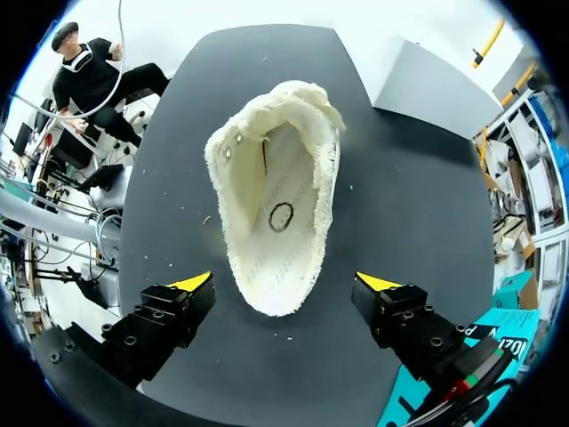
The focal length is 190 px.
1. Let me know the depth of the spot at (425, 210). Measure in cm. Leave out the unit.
20.8
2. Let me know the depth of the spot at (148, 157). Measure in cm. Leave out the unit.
22.1
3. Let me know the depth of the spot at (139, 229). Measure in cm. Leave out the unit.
19.5
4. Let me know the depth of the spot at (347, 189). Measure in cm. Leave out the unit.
21.2
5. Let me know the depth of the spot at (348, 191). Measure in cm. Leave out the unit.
21.1
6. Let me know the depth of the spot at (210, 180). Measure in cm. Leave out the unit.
21.1
